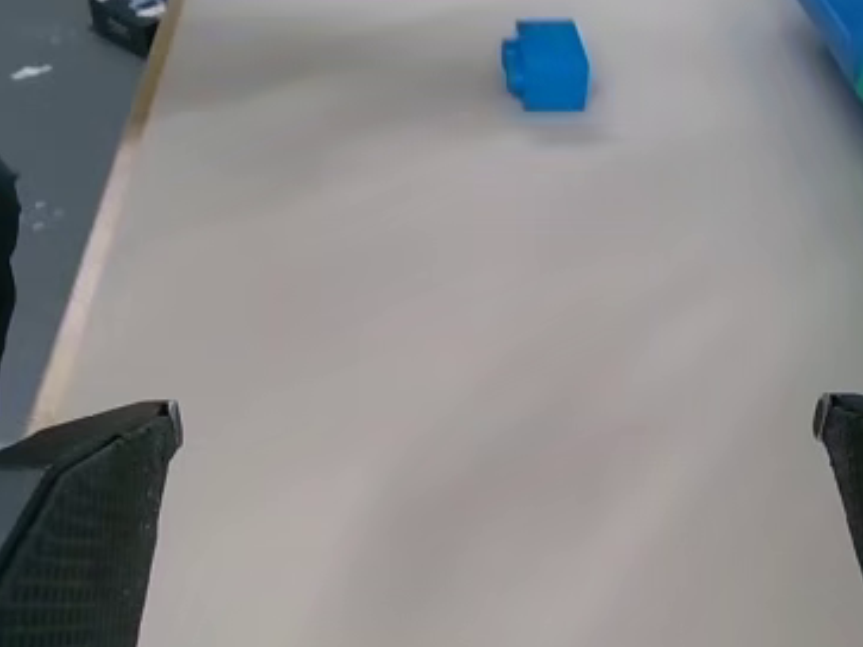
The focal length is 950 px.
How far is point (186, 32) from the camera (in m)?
0.32
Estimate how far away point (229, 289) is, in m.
0.22
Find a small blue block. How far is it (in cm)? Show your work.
Position in the image: (545, 58)
Edges: (505, 66), (588, 66)
Size in the image = 588 − 505 = 83 px
True size ≈ 2.5 cm
Depth = focal length × true size / size in the image = 950 × 2.5 / 83 = 28.6 cm
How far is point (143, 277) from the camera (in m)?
0.22
